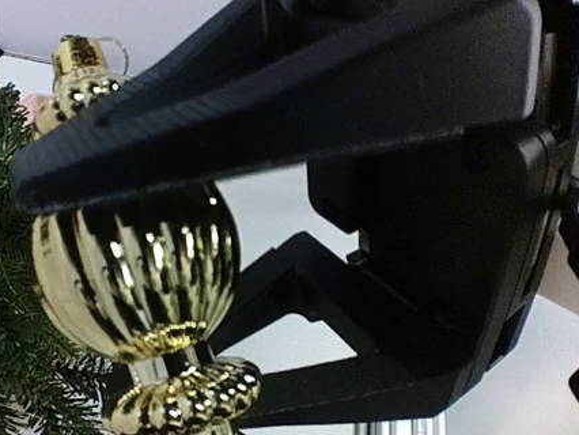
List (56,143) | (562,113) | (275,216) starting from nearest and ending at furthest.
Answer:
(56,143), (562,113), (275,216)

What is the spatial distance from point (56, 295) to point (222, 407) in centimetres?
3.4

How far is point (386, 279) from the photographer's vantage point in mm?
122

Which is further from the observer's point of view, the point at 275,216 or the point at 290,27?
the point at 275,216

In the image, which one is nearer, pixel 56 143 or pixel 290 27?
pixel 56 143

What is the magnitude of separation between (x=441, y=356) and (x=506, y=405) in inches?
22.53

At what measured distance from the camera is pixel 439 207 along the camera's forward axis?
3.74 inches

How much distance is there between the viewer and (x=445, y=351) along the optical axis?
102 millimetres

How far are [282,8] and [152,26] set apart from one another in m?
0.757

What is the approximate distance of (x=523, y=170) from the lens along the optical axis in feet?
0.243

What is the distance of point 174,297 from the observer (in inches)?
2.81

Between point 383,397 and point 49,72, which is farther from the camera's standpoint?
point 49,72

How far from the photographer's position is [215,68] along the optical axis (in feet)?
0.273

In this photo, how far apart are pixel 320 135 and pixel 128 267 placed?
1.36 inches

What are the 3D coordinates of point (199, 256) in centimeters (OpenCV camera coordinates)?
(-1.5, 0.6, 7.4)

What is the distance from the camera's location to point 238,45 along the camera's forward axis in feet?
0.284

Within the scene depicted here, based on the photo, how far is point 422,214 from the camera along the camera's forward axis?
101mm

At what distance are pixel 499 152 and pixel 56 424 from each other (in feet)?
0.791

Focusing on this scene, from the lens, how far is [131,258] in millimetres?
67

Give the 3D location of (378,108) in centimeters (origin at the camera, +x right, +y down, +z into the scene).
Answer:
(1.2, -1.4, 6.0)

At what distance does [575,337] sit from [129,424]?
0.821 m

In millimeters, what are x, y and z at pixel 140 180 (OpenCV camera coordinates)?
(-19, -5, 57)

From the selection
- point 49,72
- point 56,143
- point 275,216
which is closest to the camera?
point 56,143
